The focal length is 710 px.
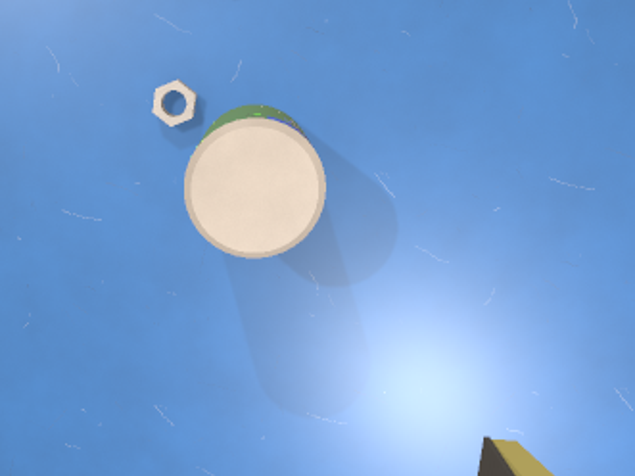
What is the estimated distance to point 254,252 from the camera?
1.236 ft

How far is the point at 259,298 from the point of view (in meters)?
0.50

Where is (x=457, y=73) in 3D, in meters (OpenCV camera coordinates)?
(0.085, -0.103, 0.473)

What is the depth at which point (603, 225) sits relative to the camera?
507 mm

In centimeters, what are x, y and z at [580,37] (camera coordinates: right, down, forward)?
(15.8, -12.3, 47.5)

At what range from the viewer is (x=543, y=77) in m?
0.48

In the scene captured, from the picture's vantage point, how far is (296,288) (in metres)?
0.50

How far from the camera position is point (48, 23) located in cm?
44.1

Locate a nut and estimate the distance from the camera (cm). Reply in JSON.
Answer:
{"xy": [164, 112], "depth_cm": 44.8}

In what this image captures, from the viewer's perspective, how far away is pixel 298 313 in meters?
0.50

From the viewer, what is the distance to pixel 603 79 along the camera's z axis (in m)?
0.48

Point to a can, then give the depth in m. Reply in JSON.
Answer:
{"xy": [254, 183], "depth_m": 0.368}
